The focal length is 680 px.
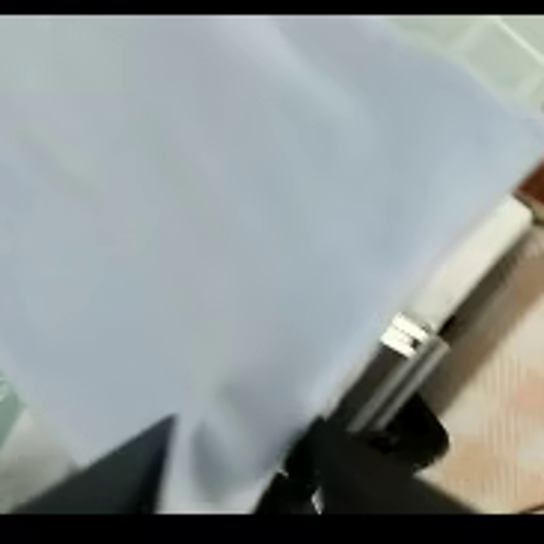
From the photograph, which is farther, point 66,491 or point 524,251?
point 524,251

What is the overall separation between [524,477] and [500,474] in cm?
2.2

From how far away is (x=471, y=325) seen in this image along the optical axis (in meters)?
0.51

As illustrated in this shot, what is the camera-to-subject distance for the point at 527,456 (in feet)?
1.80

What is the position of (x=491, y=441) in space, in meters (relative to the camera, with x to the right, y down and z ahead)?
(0.172, 0.133, 0.538)

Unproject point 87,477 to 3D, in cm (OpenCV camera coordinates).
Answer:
(-4.0, 4.4, 14.3)

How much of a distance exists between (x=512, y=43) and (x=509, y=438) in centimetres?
29.3

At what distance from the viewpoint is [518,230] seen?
0.48 m

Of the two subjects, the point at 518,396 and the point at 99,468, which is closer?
the point at 99,468

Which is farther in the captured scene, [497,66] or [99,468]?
[497,66]

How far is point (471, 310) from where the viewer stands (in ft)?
1.65

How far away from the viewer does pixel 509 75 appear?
17.71 inches

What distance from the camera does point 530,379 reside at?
52.9 centimetres

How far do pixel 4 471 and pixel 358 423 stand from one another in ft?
0.81

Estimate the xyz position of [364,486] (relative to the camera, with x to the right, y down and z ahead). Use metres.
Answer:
(0.020, 0.046, 0.147)

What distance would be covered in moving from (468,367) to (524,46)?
0.737ft

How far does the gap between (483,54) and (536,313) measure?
19.2 cm

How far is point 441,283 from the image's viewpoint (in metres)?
0.48

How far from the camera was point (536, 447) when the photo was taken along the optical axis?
54.9 cm

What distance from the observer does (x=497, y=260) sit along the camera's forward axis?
1.622 ft

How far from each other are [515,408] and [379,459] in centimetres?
41.4
